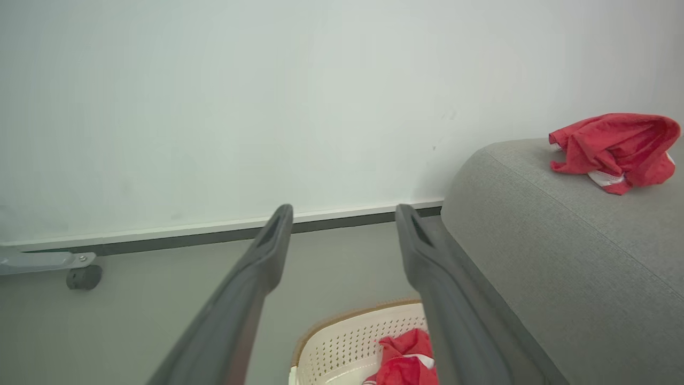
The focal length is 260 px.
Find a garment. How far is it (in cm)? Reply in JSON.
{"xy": [616, 145], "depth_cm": 39.1}
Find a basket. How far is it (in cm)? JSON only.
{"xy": [338, 352], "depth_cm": 45.7}
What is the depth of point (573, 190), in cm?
42.9
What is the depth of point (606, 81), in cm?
72.3
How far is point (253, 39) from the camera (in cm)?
46.4
